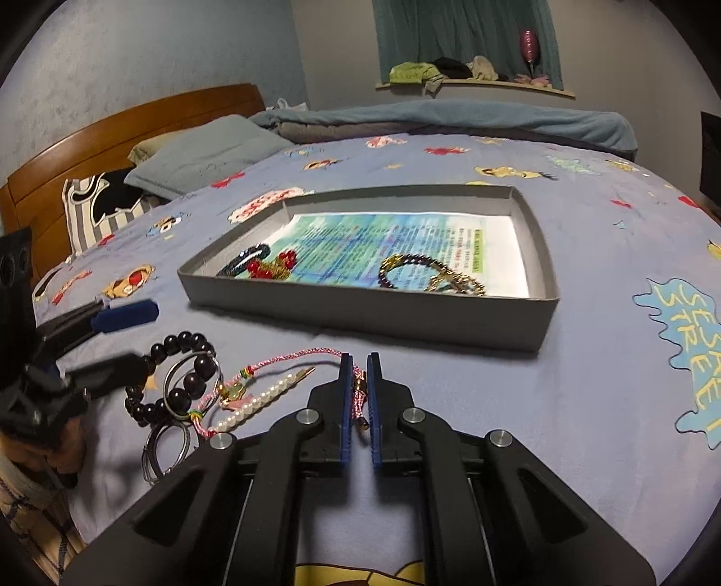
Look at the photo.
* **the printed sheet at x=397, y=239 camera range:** 25.6 cm
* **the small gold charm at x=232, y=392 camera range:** 13.6 cm
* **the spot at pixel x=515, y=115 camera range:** 76.9 cm
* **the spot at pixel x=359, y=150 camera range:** 76.7 cm
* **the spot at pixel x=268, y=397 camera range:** 13.1 cm
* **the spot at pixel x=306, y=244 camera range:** 28.9 cm
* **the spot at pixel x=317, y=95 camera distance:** 201.3 cm
